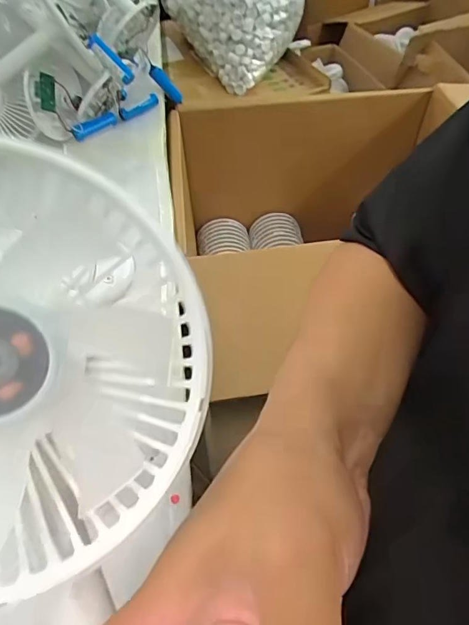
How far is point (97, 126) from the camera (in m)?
0.671
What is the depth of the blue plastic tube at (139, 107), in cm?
70.7
